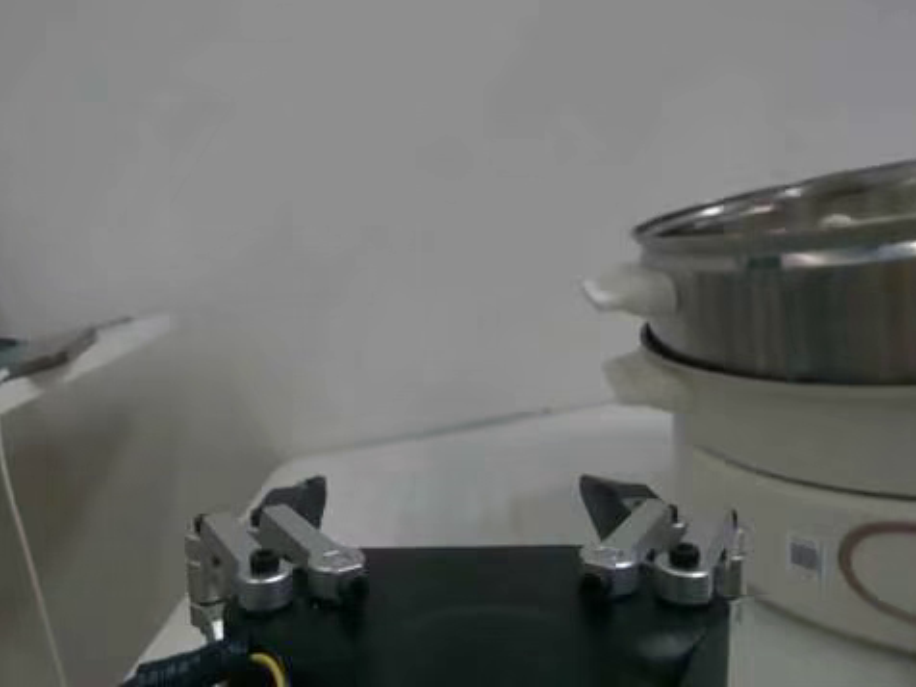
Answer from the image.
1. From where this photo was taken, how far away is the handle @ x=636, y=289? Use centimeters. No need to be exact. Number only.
37
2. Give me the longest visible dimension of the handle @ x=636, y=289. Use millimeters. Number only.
55
